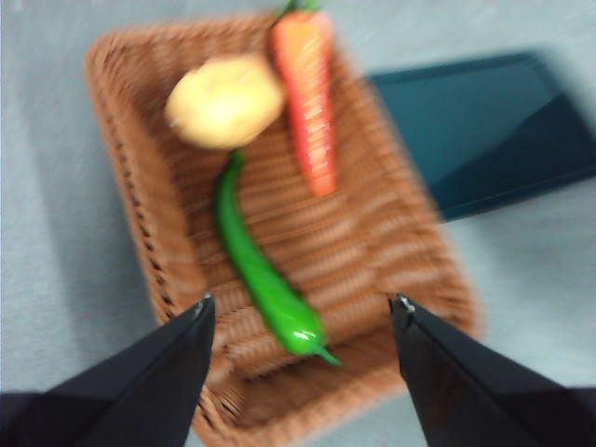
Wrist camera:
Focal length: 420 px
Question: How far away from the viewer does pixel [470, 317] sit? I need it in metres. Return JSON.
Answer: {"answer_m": 0.280}

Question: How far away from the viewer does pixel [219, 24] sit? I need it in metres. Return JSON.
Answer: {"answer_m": 0.334}

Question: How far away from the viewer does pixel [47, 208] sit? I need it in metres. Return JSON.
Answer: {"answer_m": 0.310}

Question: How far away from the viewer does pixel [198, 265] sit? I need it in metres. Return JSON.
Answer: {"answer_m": 0.304}

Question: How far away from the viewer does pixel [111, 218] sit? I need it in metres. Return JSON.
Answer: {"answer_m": 0.317}

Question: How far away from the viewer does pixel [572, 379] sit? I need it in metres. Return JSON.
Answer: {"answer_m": 0.346}

